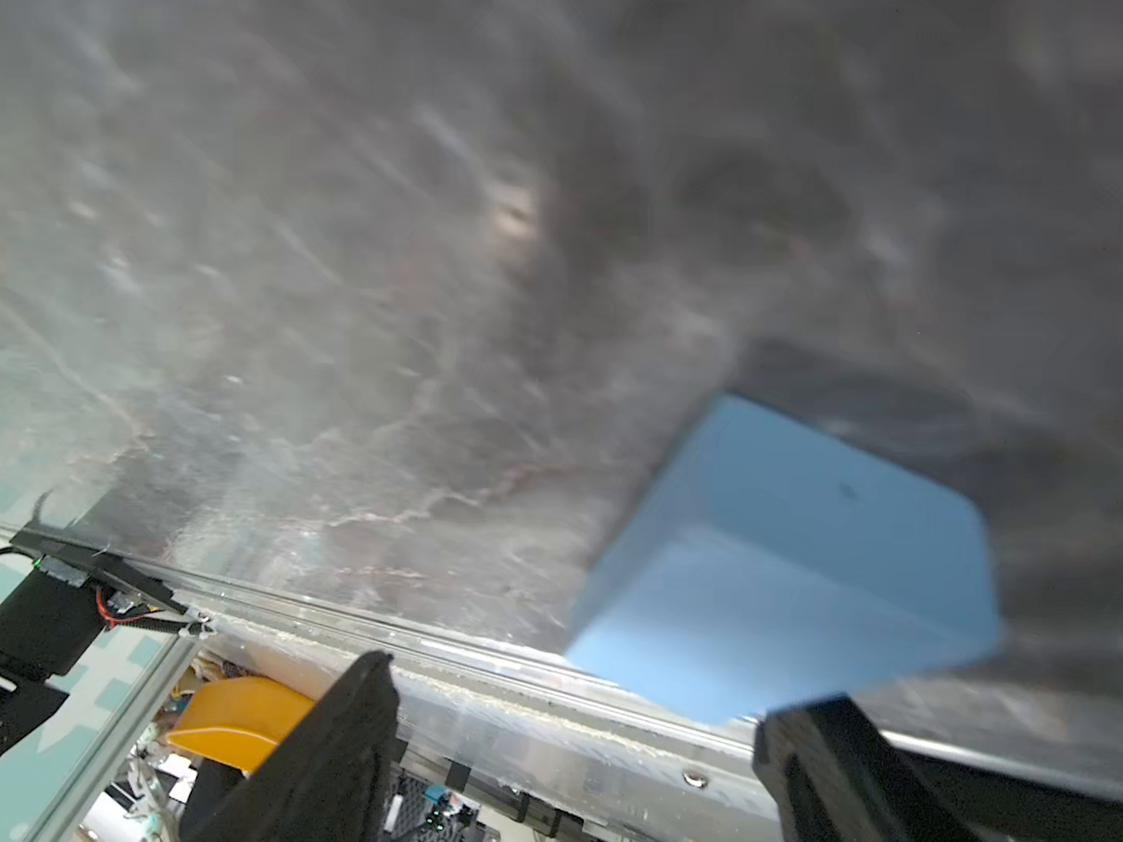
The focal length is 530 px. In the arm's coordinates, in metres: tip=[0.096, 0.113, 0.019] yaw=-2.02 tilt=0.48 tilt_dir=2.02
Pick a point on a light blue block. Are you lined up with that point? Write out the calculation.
Light blue block: at (794, 572)
Going straight down, the gripper lands at: (608, 586)
Offset right in the picture: about 0.021 m
Offset up in the picture: about 0.059 m
Picture right, in the arm's axes = (cos(yaw), sin(yaw)) = (cos(-2.02), sin(-2.02)) = (-0.434, -0.901)
Picture up, in the arm's axes = (-sin(yaw), cos(yaw)) = (0.901, -0.434)
Move = offset right * picture right + offset up * picture up = 0.021 * (-0.434, -0.901) + 0.059 * (0.901, -0.434) = (0.044, -0.045) m
Goal = tip + move = (0.096, 0.113) + (0.044, -0.045) = (0.140, 0.068) m
Distance to move = sqrt(0.044^2 + (-0.045)^2) = 0.063 m
Lined up (within 0.02 m)? 0.063 >= 0.02, so no
